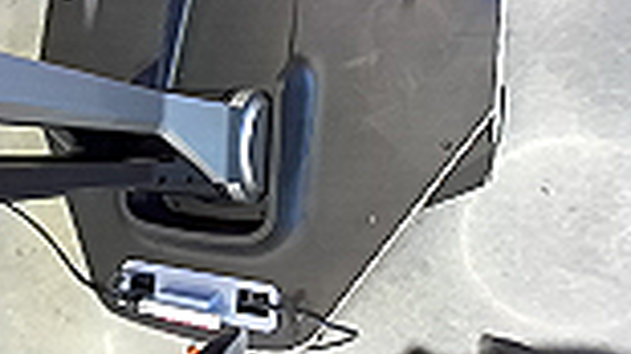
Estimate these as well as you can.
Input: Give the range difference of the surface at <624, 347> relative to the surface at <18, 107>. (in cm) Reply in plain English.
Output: The distance from the camera to the surface at <624, 347> exceeds that to the surface at <18, 107> by 41.0 cm.
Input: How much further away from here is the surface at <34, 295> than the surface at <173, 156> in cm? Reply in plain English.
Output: Along the optical axis, the surface at <34, 295> lies beyond the surface at <173, 156> by 70.2 cm.
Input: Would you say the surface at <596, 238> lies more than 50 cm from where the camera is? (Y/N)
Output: Y
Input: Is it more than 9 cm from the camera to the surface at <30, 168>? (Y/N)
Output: Y
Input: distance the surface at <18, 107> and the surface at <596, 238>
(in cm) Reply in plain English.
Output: distance from the surface at <18, 107> to the surface at <596, 238> is roughly 76.3 cm
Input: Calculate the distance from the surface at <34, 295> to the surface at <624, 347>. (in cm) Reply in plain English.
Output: The actual distance between the surface at <34, 295> and the surface at <624, 347> is close to 135.8 cm.
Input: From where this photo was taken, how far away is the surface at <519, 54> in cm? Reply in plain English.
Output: Along the camera's viewing axis, the surface at <519, 54> is 62.2 cm out.
